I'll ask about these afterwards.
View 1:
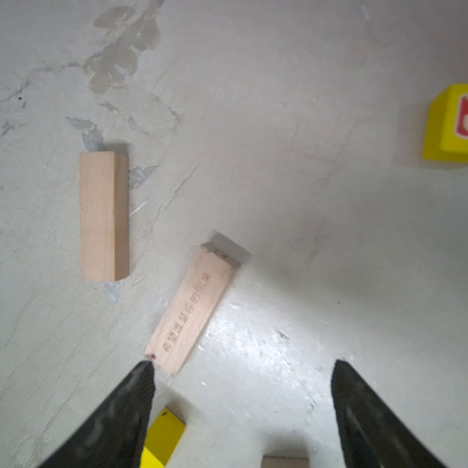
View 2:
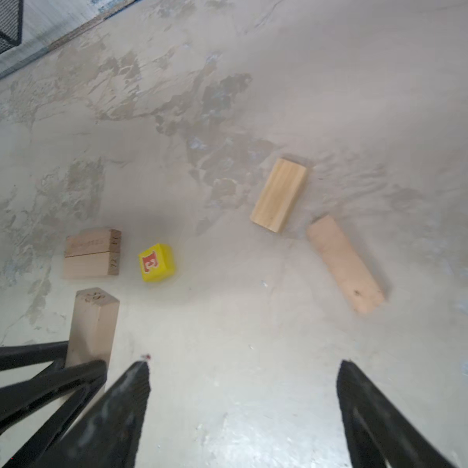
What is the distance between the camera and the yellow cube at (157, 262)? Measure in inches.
That's 10.4 inches.

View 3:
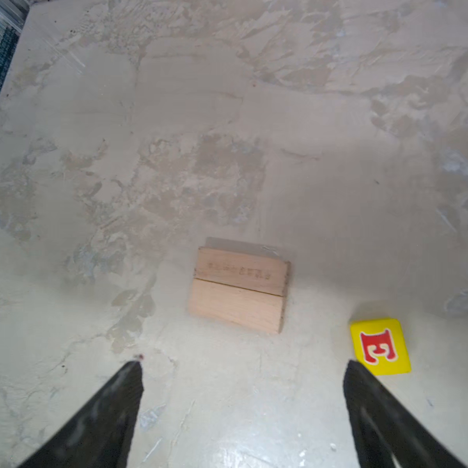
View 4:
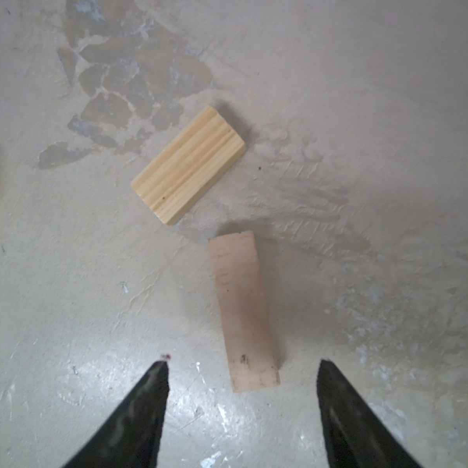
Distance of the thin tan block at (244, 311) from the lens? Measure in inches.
About 5.4 inches.

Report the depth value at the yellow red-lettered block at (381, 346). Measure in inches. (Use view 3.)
About 6.3 inches from the camera.

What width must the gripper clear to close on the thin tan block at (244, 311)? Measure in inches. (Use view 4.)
That'd be about 1.0 inches.

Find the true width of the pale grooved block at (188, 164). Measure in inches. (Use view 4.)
Around 1.2 inches, I'd say.

